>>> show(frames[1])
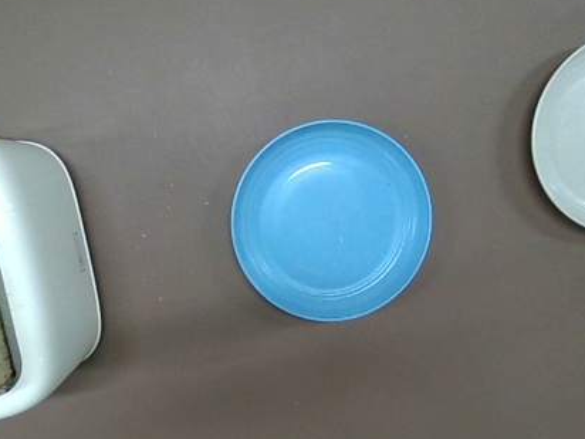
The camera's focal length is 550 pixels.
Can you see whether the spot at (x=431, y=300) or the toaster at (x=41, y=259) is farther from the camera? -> That would be the spot at (x=431, y=300).
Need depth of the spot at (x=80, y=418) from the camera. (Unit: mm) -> Around 562 mm.
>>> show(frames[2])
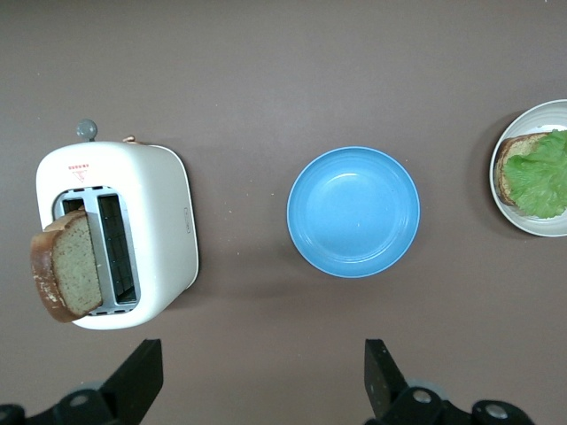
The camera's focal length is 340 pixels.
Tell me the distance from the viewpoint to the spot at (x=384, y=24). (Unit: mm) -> 501 mm.
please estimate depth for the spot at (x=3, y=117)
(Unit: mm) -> Close to 539 mm.
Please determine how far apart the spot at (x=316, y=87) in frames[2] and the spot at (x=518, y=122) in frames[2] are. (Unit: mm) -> It's about 303 mm.
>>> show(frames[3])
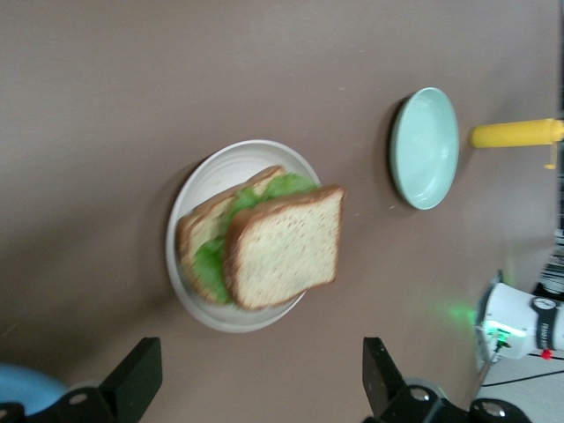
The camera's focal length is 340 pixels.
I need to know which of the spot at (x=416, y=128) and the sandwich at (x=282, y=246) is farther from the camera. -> It would be the spot at (x=416, y=128).
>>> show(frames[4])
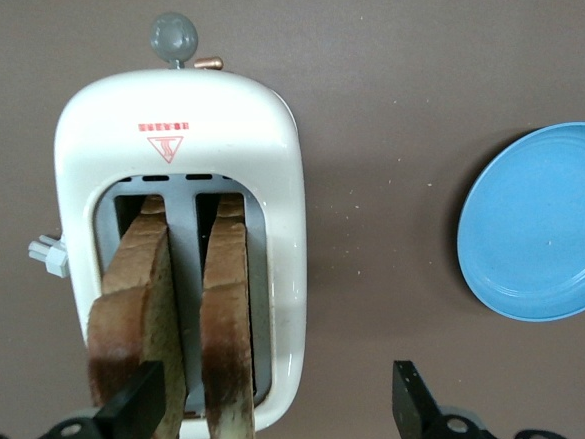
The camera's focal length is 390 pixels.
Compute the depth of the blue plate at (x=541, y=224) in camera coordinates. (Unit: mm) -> Looks like 377 mm.
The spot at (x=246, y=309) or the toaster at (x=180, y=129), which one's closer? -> The spot at (x=246, y=309) is closer to the camera.
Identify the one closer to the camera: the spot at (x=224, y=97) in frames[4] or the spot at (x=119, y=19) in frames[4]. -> The spot at (x=224, y=97) in frames[4] is closer to the camera.
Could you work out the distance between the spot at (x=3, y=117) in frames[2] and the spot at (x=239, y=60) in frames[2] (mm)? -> Roughly 385 mm in a straight line.
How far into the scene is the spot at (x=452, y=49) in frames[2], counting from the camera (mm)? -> That's 503 mm.
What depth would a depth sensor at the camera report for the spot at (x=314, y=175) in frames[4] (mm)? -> Maybe 363 mm.
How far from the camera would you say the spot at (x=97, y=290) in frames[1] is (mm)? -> Maybe 552 mm.
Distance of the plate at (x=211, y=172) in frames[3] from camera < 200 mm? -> no
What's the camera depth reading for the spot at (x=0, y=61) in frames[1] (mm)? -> Roughly 530 mm from the viewpoint.
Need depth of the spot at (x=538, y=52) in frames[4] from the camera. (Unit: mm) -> It's about 340 mm away.
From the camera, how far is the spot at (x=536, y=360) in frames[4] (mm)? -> 429 mm.
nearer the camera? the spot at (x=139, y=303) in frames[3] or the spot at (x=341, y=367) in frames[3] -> That would be the spot at (x=139, y=303) in frames[3].
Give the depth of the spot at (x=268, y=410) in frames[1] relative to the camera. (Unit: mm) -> 583 mm from the camera.
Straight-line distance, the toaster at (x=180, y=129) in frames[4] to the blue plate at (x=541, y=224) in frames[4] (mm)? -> I'd say 360 mm.
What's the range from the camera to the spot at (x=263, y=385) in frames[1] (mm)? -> The spot at (x=263, y=385) in frames[1] sits about 580 mm away.
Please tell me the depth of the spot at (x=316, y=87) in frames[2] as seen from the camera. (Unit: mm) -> 516 mm, roughly.
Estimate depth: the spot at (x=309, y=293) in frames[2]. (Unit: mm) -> I'd say 559 mm.
